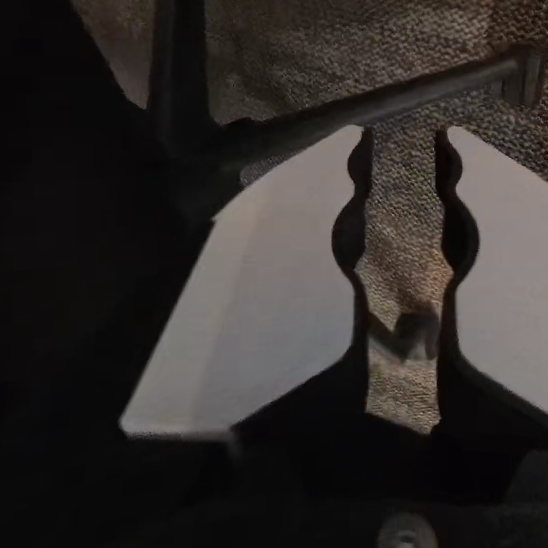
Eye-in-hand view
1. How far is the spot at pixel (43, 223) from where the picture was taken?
About 0.188 m from the camera.
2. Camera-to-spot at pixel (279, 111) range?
It's 0.697 m away.
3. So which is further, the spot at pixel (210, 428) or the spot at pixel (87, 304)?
That's the spot at pixel (87, 304).
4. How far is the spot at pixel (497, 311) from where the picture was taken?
Depth: 0.076 m.
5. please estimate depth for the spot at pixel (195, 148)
0.382 m, roughly.
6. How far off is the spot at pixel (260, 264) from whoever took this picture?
The depth is 0.090 m.
